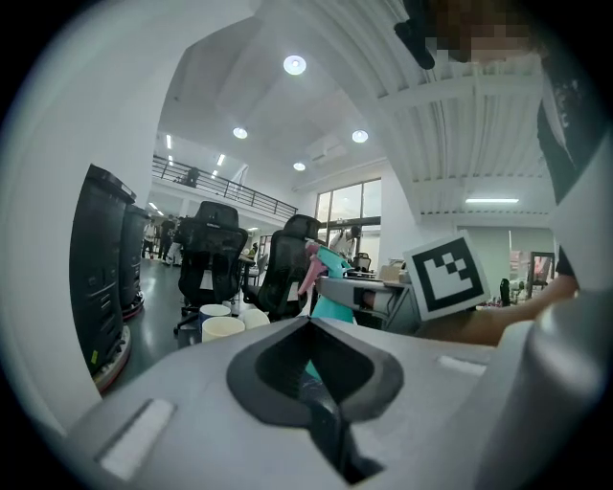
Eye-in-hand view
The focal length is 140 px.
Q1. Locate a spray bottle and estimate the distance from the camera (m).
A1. (332,309), 0.18 m

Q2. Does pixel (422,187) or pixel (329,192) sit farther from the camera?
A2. Pixel (329,192)

